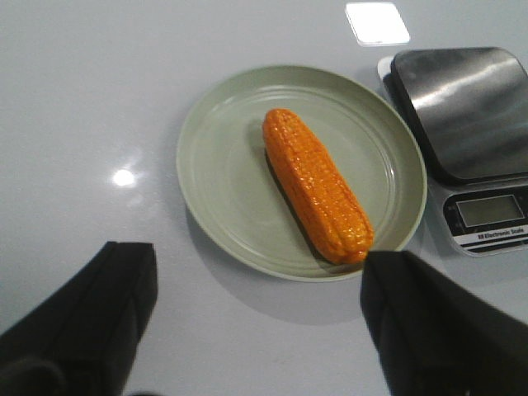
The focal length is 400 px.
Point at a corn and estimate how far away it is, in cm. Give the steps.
Pixel: (315, 186)
Endpoints: (274, 109), (355, 265)
Apparent span = √((355 − 274)² + (265 − 109)²) = 176 px
Real span ≈ 13.2 cm
Depth = focal length × real span ÷ apparent span = 400 × 13.2 ÷ 176 = 30.0 cm
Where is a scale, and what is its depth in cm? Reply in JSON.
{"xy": [470, 115], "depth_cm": 35.1}
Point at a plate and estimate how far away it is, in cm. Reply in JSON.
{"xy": [223, 176], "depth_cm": 32.0}
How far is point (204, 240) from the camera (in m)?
0.301
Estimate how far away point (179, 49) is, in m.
0.392
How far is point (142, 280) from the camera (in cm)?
9.6
